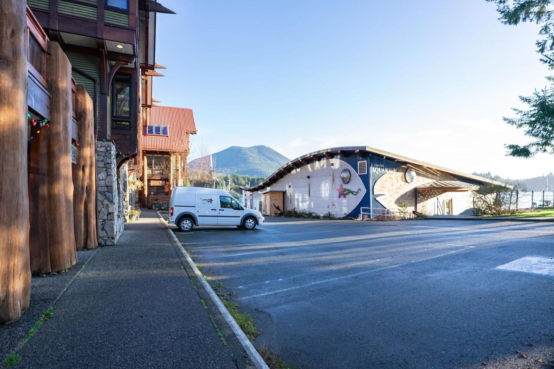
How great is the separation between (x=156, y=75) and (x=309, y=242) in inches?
614

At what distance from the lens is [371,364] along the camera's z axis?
310cm

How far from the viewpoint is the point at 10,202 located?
3621 millimetres

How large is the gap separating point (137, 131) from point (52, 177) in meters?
7.39

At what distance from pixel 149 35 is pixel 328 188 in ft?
59.8

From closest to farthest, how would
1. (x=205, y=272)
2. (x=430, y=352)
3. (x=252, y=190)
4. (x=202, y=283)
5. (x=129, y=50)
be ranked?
1. (x=430, y=352)
2. (x=202, y=283)
3. (x=205, y=272)
4. (x=129, y=50)
5. (x=252, y=190)

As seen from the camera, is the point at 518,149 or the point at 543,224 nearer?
the point at 543,224

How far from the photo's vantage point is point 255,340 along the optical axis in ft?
12.0

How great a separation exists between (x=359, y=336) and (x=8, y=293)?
389cm

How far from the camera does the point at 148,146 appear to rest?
3169 cm

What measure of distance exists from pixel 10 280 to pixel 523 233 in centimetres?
1443

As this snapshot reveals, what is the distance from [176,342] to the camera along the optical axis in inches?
127

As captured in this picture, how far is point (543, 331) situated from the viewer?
3648mm

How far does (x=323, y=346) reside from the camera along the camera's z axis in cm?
348

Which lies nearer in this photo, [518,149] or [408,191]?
[518,149]

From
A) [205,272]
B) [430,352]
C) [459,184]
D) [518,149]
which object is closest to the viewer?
[430,352]

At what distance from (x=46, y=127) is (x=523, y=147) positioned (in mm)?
22129

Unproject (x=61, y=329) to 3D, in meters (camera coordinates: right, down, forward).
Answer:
(-2.31, 1.56, 3.49)

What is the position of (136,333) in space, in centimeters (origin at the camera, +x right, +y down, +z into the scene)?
(-149, 157, 344)

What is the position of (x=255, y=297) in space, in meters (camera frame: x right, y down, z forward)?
(-0.34, 1.80, 5.18)

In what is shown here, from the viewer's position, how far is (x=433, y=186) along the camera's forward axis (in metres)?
24.9

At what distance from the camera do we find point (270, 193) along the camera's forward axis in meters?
36.6

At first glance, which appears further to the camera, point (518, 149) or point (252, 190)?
point (252, 190)
